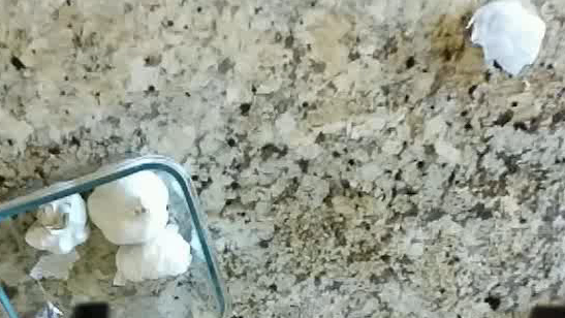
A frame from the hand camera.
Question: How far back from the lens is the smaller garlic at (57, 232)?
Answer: 552 mm or so.

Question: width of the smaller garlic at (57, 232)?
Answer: Best guess: 51 mm.

